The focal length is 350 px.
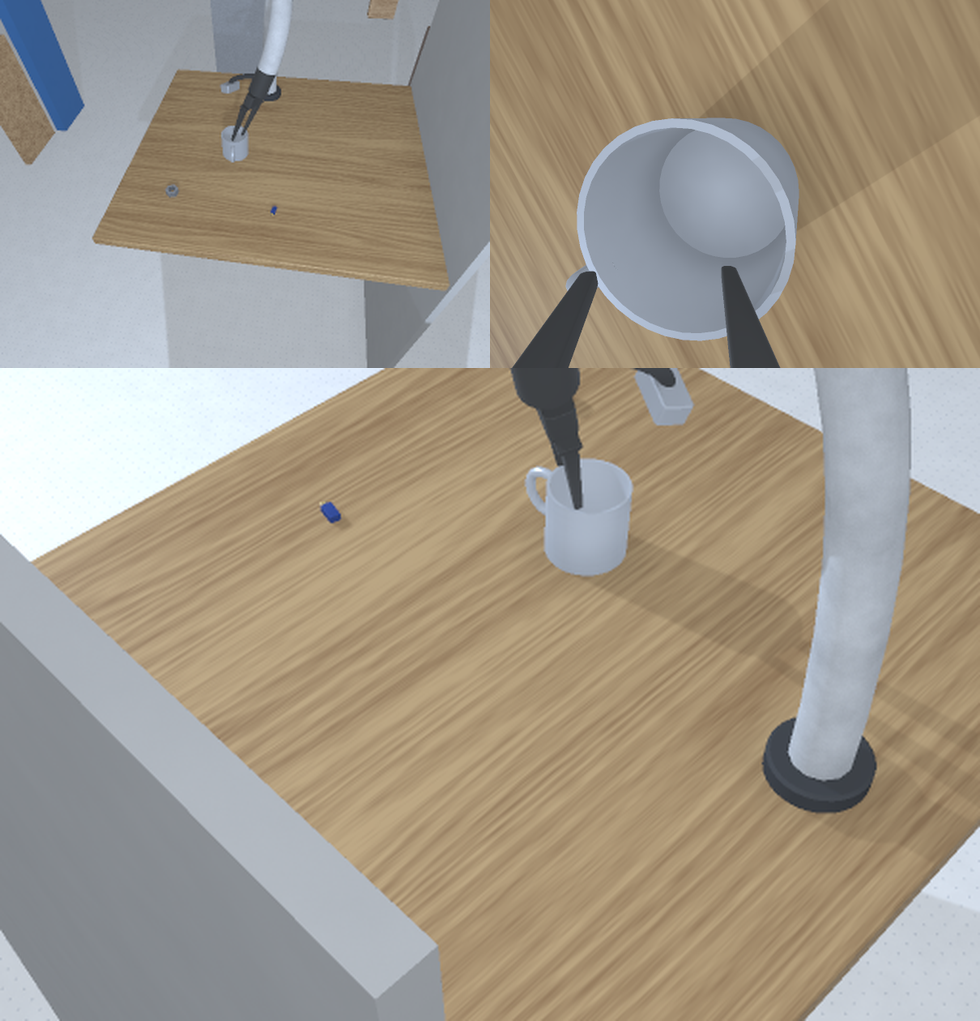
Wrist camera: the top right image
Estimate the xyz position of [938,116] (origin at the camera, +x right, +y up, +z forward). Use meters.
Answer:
(0.095, 0.031, 0.173)

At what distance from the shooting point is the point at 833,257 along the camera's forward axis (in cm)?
19.4

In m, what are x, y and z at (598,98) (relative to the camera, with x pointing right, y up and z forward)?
(-0.080, 0.051, 0.203)

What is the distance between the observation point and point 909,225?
0.18 metres

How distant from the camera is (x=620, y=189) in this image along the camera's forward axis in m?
0.15

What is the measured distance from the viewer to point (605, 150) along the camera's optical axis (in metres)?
0.12

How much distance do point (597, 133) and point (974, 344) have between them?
0.23m

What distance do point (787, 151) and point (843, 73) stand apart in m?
0.05

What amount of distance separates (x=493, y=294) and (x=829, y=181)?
0.800 ft

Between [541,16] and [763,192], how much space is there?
6.48 inches

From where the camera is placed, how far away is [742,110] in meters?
0.19

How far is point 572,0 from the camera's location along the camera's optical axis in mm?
195

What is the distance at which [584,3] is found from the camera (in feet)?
0.64

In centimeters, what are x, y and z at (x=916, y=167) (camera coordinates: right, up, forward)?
(8.8, 0.8, 17.9)

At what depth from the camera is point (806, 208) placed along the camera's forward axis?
0.19 metres

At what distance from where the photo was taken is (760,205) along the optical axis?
0.19 metres
